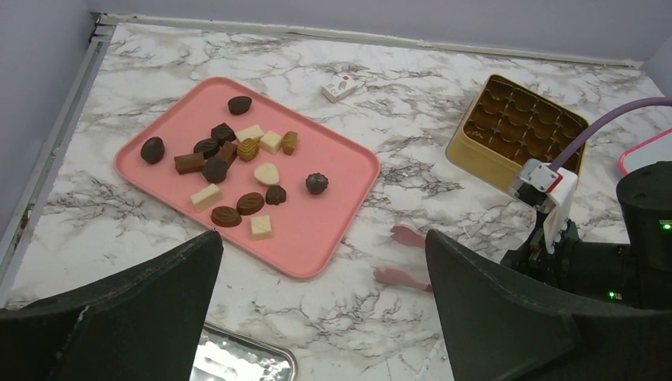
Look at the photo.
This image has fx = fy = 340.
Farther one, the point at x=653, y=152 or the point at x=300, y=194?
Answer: The point at x=653, y=152
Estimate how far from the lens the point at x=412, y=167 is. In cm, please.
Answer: 52.1 centimeters
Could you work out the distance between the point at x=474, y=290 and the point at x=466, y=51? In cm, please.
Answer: 72.5 centimeters
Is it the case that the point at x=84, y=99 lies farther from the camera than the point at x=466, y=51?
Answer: No
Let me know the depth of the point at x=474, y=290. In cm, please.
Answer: 9.8 centimeters
